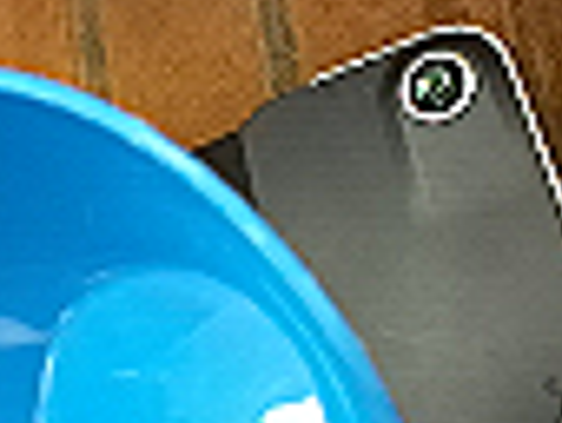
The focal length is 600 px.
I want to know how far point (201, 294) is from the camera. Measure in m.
0.161 metres

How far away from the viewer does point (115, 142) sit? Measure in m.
0.113 metres

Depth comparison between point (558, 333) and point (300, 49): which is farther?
point (300, 49)

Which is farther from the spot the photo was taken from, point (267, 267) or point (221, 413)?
point (221, 413)

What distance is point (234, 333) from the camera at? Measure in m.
0.159 metres

